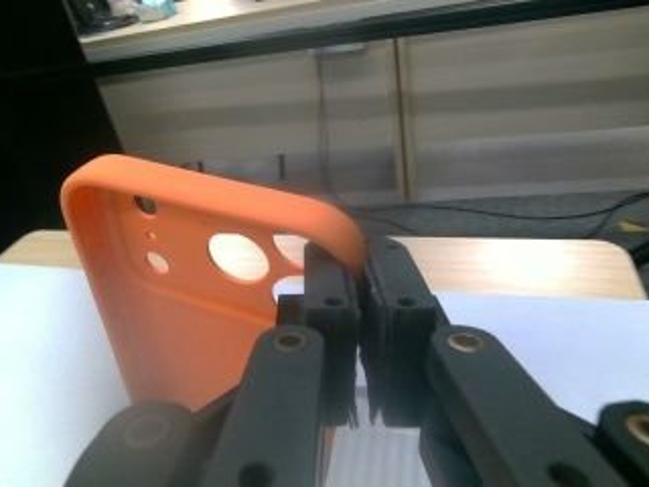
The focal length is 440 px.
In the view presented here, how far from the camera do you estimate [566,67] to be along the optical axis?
4.158 ft

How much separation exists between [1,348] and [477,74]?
1337mm

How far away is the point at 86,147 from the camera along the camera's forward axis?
1.337 meters

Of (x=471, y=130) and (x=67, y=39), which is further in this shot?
(x=471, y=130)

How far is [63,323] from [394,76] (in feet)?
3.963

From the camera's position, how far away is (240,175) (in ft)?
6.897

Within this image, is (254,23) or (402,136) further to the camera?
(402,136)

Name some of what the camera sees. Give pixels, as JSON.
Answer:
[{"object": "case", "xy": [187, 305]}]

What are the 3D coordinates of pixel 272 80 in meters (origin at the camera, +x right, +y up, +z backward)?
(-0.169, 0.532, -1.430)

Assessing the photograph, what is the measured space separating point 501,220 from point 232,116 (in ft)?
3.293

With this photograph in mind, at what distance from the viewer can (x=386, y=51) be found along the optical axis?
133.4cm

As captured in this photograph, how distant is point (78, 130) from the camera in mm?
1301

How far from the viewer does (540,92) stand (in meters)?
1.324

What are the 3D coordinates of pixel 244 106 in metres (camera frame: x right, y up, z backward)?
(-0.276, 0.470, -1.505)

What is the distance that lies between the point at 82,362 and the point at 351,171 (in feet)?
5.237

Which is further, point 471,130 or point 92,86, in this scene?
point 471,130

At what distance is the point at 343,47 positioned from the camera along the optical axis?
134.3 cm

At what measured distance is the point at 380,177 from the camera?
1828 mm
